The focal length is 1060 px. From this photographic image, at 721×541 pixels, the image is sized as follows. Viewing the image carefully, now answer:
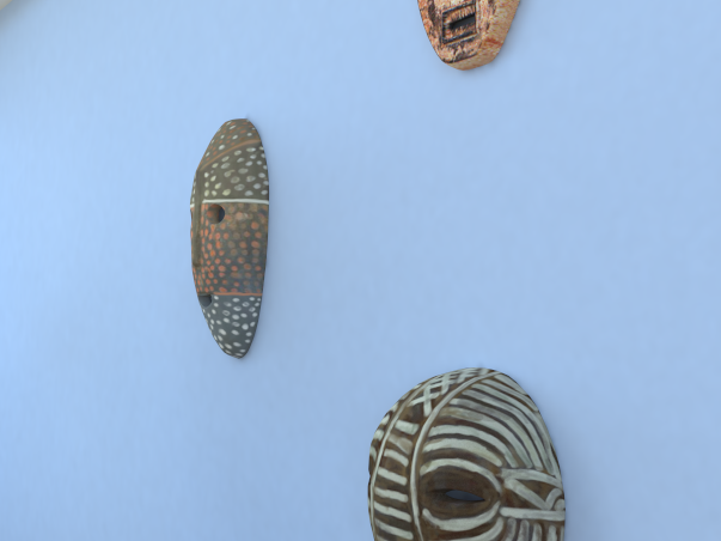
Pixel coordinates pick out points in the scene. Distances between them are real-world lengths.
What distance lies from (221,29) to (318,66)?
0.44m

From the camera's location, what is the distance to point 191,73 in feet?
8.52

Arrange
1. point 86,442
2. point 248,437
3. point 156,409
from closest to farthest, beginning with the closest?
point 248,437 < point 156,409 < point 86,442

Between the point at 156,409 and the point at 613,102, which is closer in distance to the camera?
the point at 613,102

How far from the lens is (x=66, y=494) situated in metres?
3.20

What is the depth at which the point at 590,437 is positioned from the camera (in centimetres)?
155

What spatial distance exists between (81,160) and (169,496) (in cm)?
112

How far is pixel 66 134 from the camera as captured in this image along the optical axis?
10.8ft

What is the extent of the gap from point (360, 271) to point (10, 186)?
2156 mm

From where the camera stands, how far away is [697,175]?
1423mm

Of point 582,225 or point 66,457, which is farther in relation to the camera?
point 66,457

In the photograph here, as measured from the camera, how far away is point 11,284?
12.1ft

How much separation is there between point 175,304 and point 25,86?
142 centimetres

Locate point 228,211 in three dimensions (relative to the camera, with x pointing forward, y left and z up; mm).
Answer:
(2270, 284, 128)

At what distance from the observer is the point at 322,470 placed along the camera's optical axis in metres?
2.09

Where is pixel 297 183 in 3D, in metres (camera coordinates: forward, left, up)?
(2.20, 0.13, 0.18)

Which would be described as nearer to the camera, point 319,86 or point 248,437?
point 319,86

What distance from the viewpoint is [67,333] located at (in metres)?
3.23

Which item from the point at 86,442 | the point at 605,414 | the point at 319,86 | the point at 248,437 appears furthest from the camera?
the point at 86,442

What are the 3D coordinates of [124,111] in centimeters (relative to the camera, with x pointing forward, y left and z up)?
(292, 66, 44)

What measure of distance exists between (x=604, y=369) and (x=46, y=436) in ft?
7.56

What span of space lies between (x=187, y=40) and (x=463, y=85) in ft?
3.49

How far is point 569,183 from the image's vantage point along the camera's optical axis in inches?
63.0
